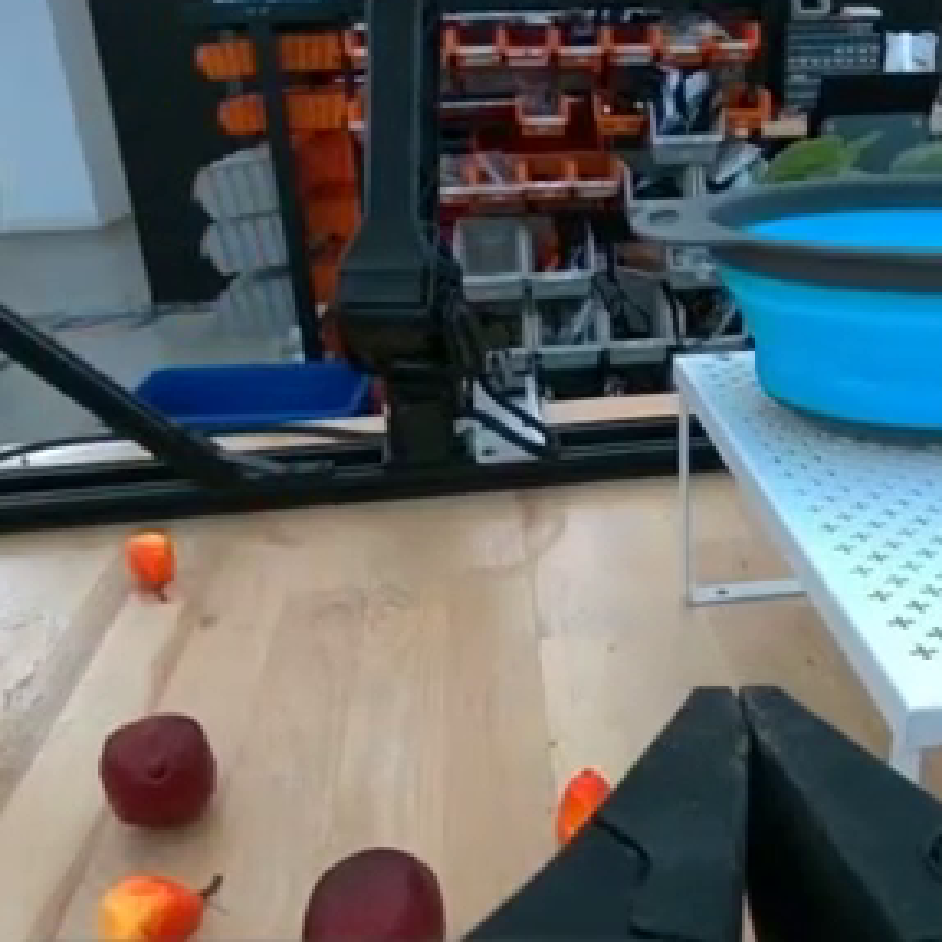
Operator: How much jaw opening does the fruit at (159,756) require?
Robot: The fruit at (159,756): about 4.4 cm.
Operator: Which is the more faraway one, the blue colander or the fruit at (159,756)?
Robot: That would be the fruit.
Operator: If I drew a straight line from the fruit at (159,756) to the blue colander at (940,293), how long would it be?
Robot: Roughly 34.6 cm.
